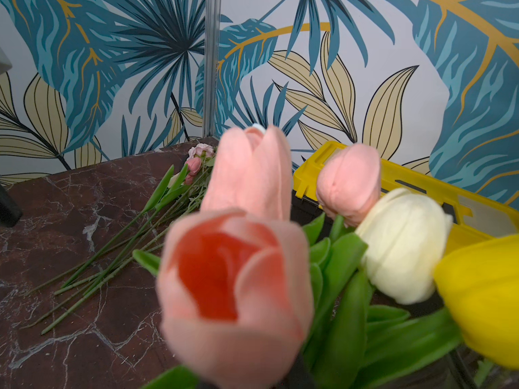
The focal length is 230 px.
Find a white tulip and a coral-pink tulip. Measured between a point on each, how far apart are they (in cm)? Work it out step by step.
White tulip: at (405, 227), depth ≈ 9.4 cm
Coral-pink tulip: at (247, 156), depth ≈ 7.8 cm
Difference across the image ≈ 6.9 cm
Depth difference = 9.4 − 7.8 = 1.6 cm
Total distance = √(difference across the image² + depth difference²) = √(6.9² + 1.6²) = 7.1 cm
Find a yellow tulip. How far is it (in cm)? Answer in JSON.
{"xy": [511, 282], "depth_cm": 6.8}
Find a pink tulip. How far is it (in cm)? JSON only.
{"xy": [348, 183], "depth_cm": 11.2}
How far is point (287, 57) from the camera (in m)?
0.59
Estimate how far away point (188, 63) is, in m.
0.73
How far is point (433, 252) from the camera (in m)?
0.09
